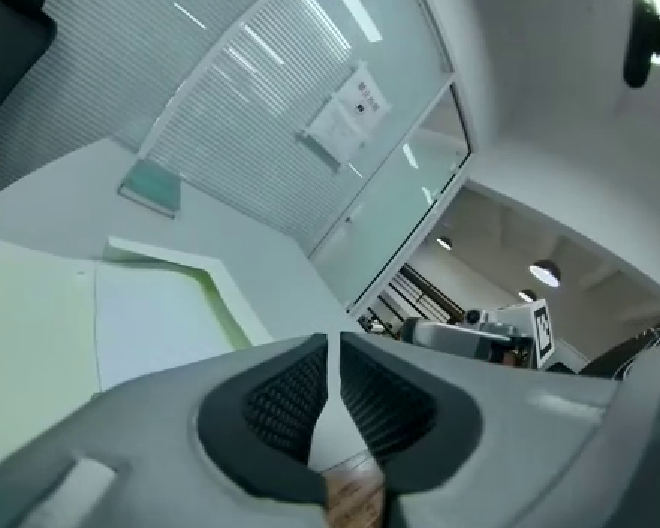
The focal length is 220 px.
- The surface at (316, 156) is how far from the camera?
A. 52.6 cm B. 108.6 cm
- B.
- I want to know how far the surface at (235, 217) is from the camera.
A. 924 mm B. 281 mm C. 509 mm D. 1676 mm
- A.
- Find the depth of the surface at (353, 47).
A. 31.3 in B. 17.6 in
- A.
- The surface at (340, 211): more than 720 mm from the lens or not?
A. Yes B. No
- A.
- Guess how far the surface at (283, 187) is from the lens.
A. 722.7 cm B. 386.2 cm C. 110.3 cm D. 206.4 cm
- C.
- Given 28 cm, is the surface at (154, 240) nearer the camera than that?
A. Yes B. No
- B.
